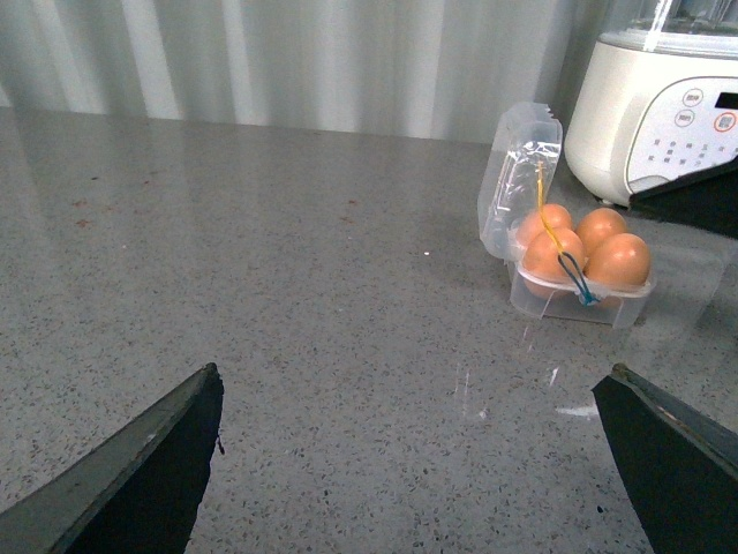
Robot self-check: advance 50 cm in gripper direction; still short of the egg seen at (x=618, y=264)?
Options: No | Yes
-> No
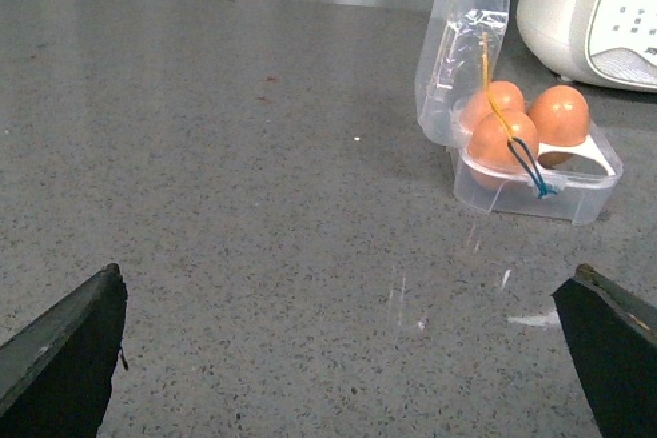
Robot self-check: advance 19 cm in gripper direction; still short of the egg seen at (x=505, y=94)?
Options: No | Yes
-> Yes
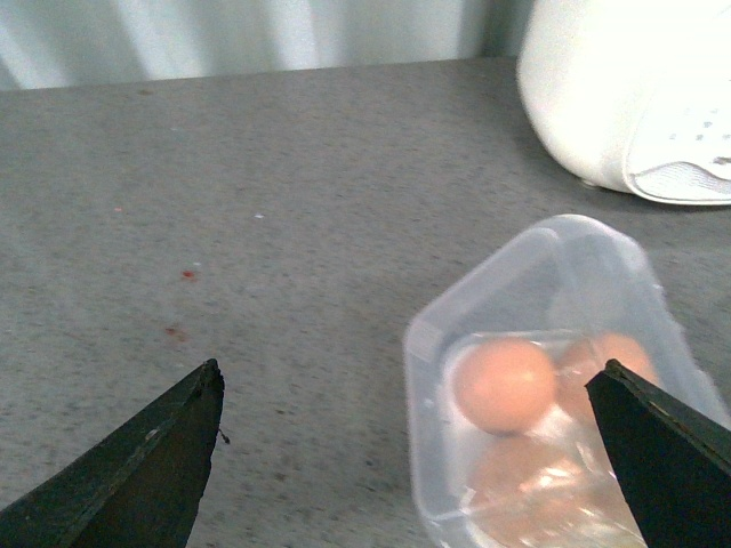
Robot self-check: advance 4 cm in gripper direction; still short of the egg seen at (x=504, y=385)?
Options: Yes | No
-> Yes
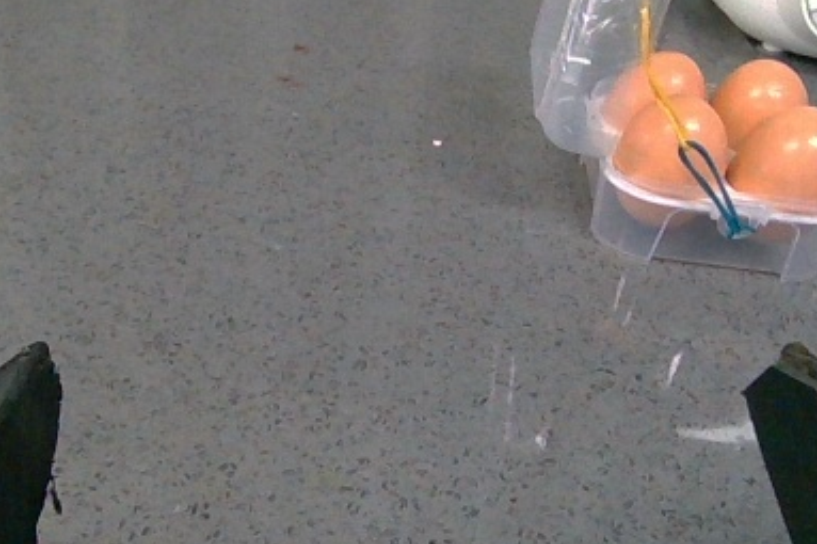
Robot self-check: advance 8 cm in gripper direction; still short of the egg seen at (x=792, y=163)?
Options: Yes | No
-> Yes
